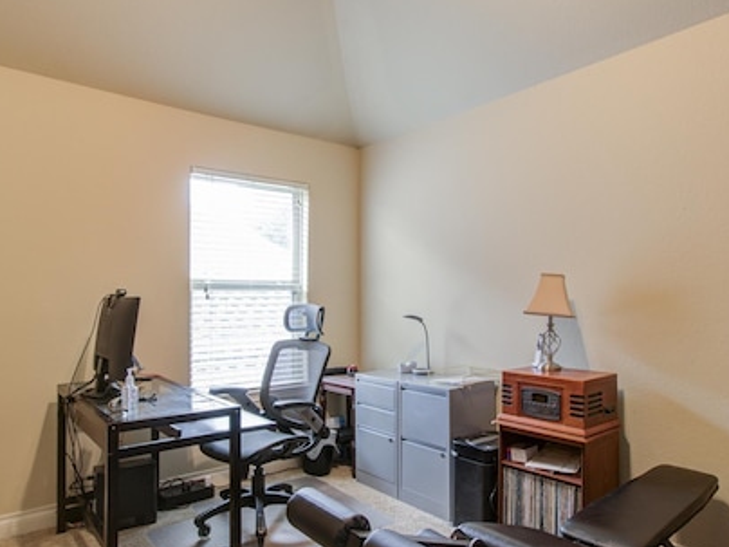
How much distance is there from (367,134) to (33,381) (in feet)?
8.91

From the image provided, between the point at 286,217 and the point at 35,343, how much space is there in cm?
177

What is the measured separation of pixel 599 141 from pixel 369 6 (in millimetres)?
1497

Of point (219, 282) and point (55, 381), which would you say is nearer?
point (55, 381)

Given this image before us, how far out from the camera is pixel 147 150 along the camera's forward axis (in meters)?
3.25

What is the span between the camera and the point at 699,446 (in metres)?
2.29

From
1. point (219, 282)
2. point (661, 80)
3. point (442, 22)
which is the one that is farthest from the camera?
point (219, 282)

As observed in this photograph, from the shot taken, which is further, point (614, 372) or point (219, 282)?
point (219, 282)

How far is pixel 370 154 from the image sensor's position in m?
4.18

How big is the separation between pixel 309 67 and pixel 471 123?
1.10m

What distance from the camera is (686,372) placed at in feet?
7.72

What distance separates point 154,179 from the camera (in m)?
3.26

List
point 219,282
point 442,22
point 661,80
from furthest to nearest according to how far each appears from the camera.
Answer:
point 219,282, point 442,22, point 661,80

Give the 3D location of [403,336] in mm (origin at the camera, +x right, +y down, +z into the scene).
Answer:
(286, 465, 3833)

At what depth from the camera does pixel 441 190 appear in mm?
3570

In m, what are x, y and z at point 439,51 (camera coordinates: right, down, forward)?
(0.43, -1.27, 3.10)

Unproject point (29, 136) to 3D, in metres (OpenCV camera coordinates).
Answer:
(-1.77, -0.72, 2.87)

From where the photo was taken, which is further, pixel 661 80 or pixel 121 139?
pixel 121 139

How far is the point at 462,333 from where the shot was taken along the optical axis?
3387 millimetres

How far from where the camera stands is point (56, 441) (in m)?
2.87

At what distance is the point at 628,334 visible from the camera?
2557 millimetres

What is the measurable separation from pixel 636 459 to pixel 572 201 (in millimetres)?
1338

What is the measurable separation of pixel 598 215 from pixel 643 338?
66 centimetres
